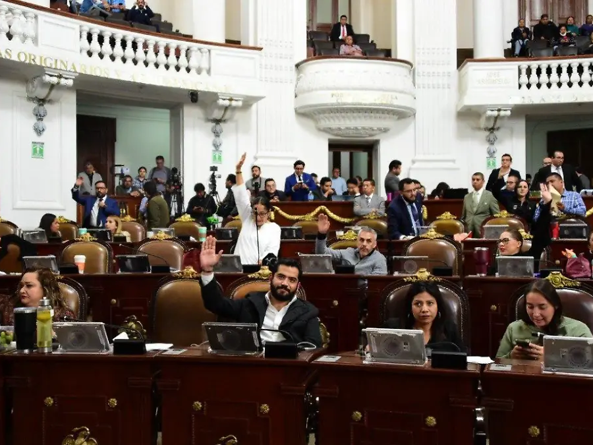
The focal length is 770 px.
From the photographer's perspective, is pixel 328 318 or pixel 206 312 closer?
pixel 206 312

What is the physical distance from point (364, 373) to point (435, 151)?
11122mm

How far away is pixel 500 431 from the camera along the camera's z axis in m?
2.79

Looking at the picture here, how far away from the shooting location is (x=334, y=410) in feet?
9.76

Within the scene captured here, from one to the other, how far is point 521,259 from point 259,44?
29.7 ft

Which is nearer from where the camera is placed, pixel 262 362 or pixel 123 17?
pixel 262 362

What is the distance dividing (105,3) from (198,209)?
4.08 metres

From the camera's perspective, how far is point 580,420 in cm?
266

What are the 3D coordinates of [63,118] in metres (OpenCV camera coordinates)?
(-3.40, -1.52, 11.27)

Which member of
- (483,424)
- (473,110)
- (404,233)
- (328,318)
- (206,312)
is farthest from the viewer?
(473,110)

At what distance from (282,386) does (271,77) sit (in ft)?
35.2

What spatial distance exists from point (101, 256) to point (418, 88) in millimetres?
8945

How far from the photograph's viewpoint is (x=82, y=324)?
3.20 meters

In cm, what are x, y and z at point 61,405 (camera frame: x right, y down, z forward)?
(-95, 74, 312)

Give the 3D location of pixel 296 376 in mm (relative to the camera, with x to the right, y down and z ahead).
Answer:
(-1, 595, 2990)

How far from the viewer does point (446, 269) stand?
499 cm

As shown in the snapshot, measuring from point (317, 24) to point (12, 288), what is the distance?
11.4 metres

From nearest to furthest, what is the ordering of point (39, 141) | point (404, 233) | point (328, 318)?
point (328, 318)
point (404, 233)
point (39, 141)

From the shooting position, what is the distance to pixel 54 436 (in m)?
3.10

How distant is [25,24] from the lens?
10.1m

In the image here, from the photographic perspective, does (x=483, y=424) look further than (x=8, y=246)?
No

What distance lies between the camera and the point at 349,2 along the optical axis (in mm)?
15514

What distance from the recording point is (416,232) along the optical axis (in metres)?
7.70
